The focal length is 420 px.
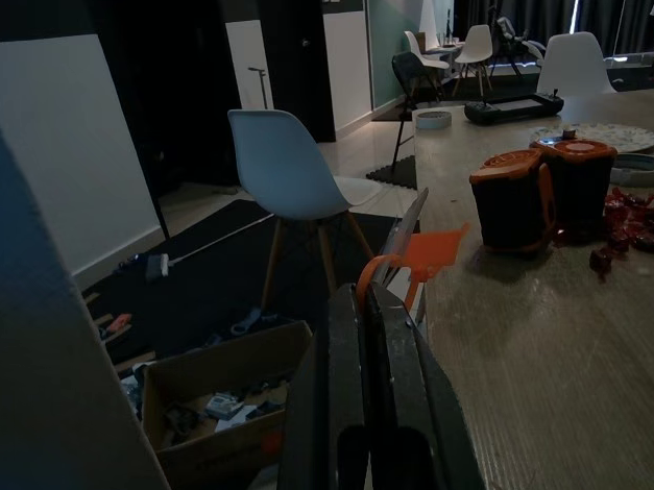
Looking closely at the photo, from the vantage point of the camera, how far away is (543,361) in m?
0.29

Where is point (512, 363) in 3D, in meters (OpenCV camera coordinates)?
(0.130, 0.083, 0.295)

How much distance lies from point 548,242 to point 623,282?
2.97 inches

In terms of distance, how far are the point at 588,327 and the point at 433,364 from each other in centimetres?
30.4

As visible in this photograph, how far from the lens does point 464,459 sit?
62mm

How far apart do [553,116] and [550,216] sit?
58.7cm

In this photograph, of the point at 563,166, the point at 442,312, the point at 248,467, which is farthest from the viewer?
the point at 248,467

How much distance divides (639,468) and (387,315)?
0.744ft

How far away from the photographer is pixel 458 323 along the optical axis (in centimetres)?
33.8

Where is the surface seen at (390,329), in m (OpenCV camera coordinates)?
(0.012, 0.016, 0.081)

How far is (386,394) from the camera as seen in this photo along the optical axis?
0.231 feet

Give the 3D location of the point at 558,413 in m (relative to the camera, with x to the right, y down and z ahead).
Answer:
(0.141, 0.102, 0.255)

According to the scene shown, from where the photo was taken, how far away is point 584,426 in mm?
244

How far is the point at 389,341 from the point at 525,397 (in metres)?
0.24

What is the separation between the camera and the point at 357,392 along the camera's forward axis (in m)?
0.07

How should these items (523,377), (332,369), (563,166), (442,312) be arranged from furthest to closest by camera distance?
(563,166), (442,312), (523,377), (332,369)

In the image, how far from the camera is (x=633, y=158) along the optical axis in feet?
1.88

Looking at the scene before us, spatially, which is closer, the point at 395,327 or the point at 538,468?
the point at 395,327

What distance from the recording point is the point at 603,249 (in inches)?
15.96

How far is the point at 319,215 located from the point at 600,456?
41.76 inches

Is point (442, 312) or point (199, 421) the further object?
point (199, 421)

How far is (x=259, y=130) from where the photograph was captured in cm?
112.2

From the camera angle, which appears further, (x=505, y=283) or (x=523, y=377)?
(x=505, y=283)
